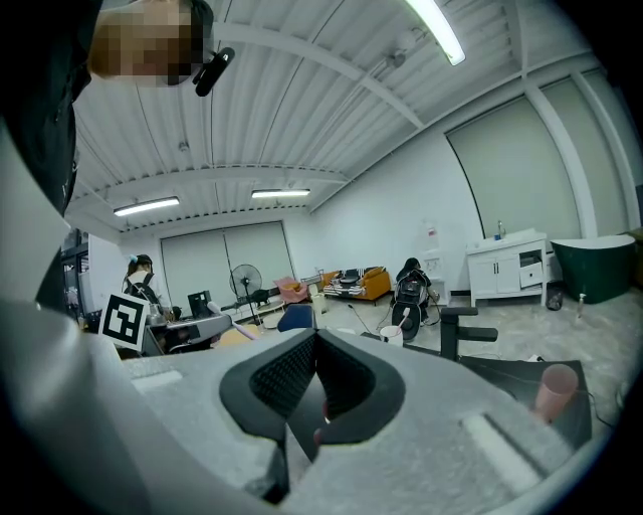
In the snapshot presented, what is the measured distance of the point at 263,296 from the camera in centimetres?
375.1

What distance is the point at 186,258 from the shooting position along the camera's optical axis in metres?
3.18

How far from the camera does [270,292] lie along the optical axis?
13.466 ft

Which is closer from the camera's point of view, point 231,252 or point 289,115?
point 289,115

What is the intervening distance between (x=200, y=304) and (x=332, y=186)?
3990 millimetres

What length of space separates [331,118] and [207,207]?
313.4 centimetres

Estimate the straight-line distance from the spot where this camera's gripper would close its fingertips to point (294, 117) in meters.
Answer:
2.21

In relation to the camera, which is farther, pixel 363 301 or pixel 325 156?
pixel 363 301

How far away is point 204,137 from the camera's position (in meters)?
1.28

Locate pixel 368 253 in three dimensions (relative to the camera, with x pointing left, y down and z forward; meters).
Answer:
(-1.158, 0.001, 3.329)

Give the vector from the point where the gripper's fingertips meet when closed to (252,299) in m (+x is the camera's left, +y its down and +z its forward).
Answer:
(1.631, 1.101, 3.492)

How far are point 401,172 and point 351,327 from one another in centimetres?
278.1

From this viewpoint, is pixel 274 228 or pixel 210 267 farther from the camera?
pixel 274 228

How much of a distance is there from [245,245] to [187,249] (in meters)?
1.57

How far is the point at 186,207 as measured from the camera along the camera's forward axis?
260.9cm

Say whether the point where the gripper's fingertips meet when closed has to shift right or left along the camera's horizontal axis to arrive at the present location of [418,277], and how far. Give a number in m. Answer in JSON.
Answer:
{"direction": "right", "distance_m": 1.161}

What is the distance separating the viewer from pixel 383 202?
2778 millimetres

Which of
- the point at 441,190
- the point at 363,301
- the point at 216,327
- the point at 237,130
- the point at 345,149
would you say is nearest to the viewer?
the point at 216,327

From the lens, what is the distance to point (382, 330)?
48.5 cm

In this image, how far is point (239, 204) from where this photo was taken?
134.58 inches

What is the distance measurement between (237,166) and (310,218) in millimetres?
2962

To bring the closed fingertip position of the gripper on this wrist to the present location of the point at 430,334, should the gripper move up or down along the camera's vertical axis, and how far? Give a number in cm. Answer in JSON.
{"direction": "down", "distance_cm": 86.6}

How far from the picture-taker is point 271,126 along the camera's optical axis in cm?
151.4

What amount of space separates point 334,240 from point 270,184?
7.251ft

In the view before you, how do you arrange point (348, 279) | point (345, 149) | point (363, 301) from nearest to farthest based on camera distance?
1. point (345, 149)
2. point (363, 301)
3. point (348, 279)

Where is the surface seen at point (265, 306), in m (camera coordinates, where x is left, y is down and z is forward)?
(1.226, 1.250, 3.407)

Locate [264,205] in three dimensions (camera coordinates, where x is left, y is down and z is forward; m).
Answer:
(1.430, -1.317, 3.913)
